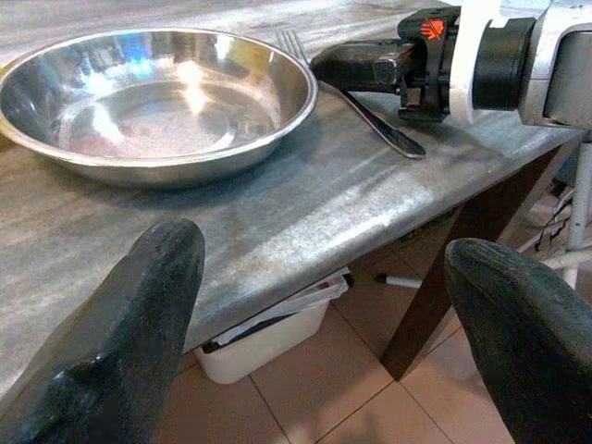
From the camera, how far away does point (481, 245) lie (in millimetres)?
88

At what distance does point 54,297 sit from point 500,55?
8.81 inches

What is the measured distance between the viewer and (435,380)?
0.86 meters

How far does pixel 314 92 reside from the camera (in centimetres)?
20.5

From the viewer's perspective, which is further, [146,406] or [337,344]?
[337,344]

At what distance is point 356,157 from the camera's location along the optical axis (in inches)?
8.49

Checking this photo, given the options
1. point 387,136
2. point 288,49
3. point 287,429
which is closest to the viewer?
point 387,136

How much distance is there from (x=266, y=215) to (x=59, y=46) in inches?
6.33

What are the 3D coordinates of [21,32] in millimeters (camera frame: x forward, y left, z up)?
(302, 226, 153)

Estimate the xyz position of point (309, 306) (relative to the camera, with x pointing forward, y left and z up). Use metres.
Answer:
(0.721, -0.017, -0.163)

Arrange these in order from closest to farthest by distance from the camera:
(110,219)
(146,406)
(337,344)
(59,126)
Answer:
(146,406) < (110,219) < (59,126) < (337,344)

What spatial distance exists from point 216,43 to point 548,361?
253 millimetres

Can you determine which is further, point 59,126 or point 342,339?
point 342,339

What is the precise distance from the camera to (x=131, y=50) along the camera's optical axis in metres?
0.24

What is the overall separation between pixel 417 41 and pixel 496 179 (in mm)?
95

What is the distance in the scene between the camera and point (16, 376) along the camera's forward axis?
0.384 ft

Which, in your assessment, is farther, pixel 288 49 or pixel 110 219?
pixel 288 49

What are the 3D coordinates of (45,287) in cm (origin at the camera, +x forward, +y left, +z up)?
(14.0, 9.6, -2.5)

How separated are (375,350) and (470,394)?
0.23 metres

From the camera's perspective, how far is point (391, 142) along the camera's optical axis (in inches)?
8.95

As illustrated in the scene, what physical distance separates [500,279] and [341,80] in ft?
0.63

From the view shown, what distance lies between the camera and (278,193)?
190 millimetres

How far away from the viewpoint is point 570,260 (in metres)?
0.72
